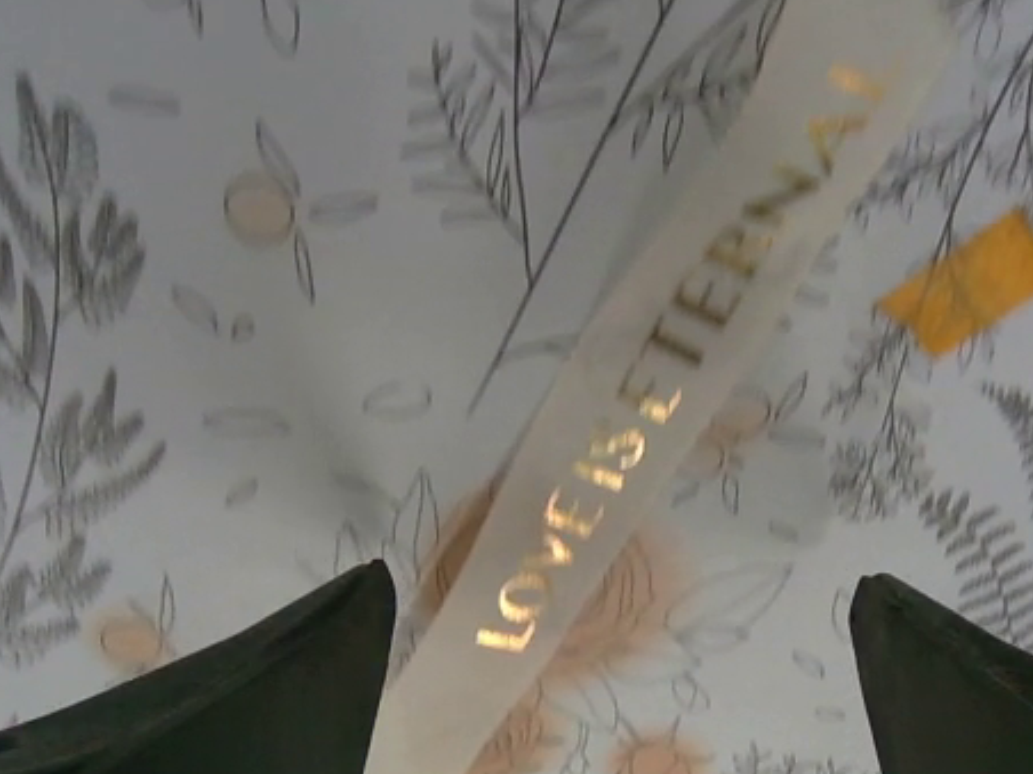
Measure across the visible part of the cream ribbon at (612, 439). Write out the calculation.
Real size ~ 2.5 cm
Edge pixels: (546, 400), (672, 474)
Size in pixels = sqrt((672 - 546)**2 + (474 - 400)**2) = 146 px
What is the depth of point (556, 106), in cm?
11.9
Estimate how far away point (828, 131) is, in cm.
12.2
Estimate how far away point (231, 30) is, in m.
0.112
